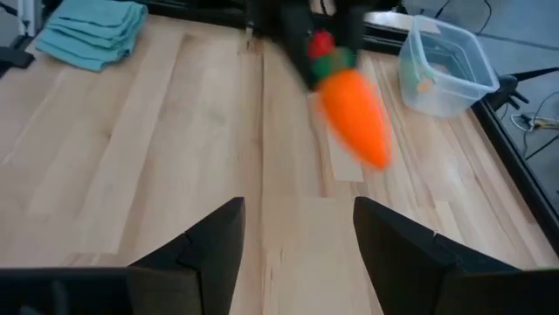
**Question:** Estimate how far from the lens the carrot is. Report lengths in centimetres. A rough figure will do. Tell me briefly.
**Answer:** Maybe 17 cm.

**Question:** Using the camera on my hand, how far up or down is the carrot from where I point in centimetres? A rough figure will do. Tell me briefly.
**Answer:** Offset is 3 cm up.

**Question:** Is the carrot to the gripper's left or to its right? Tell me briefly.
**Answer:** From what I can see, right.

